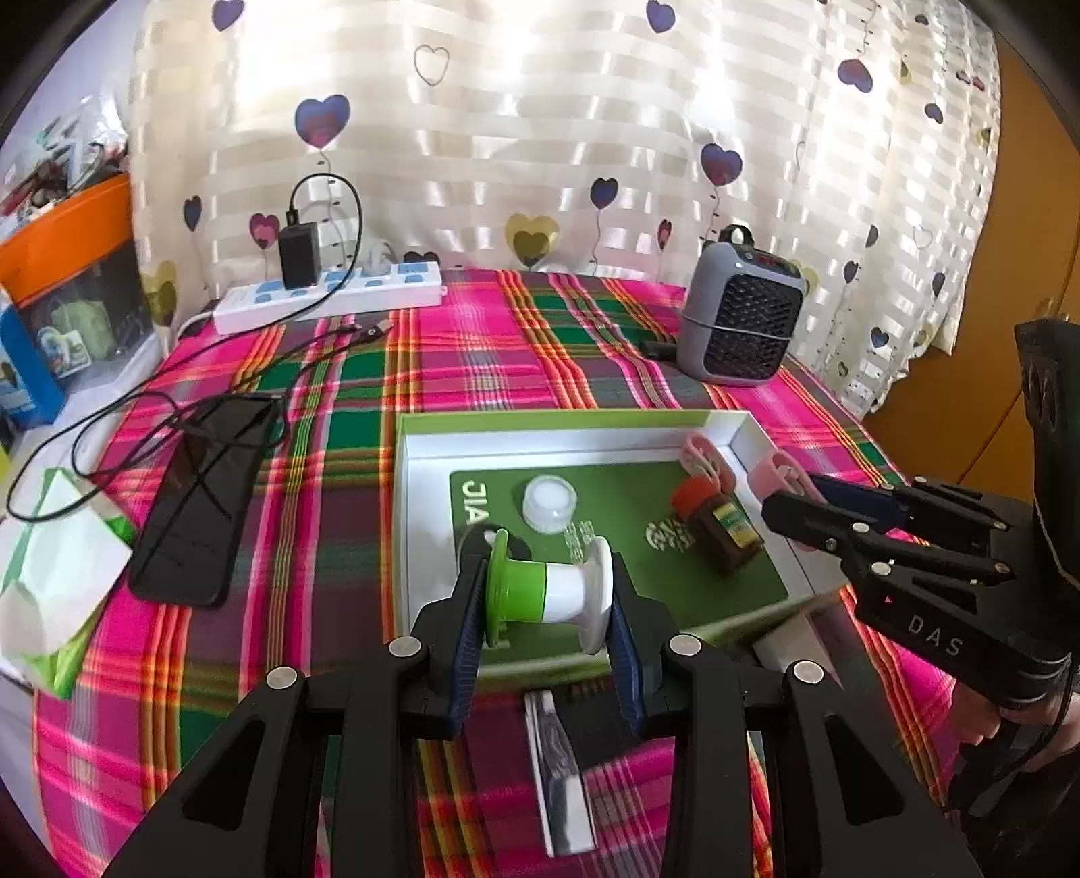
[request] If you convert top-origin pixel y to y-up coordinates using y' = height - y, which has the smaller y', the white round cap at (549,504) or the white power strip?
Options: the white round cap | the white power strip
[reply] the white round cap
[request] If this photo were turned upside down, which would then appear higher in it: the white power strip or the white round cap at (549,504)?
Options: the white round cap | the white power strip
[reply] the white round cap
[request] A robot reported the white power strip as the more distant object compared with the white round cap at (549,504). Was that report accurate?
Options: yes | no
[reply] yes
